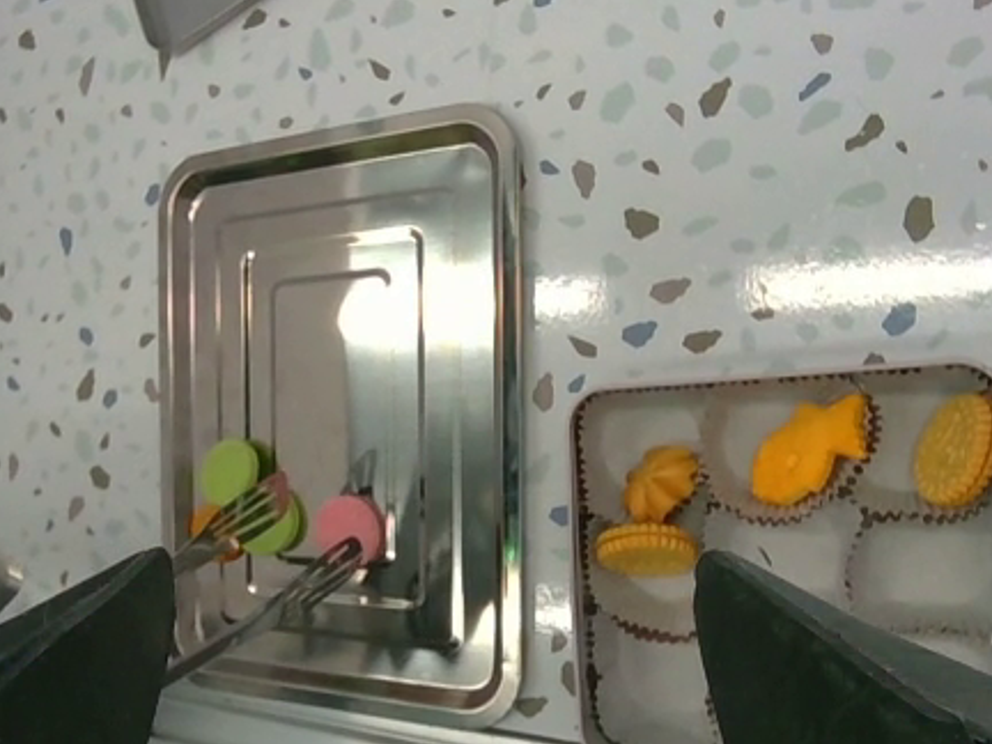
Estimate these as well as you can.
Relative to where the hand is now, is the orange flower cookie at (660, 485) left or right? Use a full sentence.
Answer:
Relative to my fingers, the orange flower cookie at (660, 485) is on my right.
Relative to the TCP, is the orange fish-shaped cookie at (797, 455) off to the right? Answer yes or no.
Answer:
Yes
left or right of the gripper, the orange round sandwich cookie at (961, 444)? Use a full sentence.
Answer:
The side of the gripper that the orange round sandwich cookie at (961, 444) is on is the right.
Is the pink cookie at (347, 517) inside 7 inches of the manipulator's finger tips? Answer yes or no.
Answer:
No
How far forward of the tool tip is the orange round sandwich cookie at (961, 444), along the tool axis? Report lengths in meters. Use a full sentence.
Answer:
The remaining forward travel before the fingers are even with the orange round sandwich cookie at (961, 444) is 0.159 meters.
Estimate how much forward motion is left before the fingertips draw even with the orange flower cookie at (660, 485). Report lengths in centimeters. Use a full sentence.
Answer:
The gripper's remaining advance to be level with the orange flower cookie at (660, 485) is 18.4 centimeters.
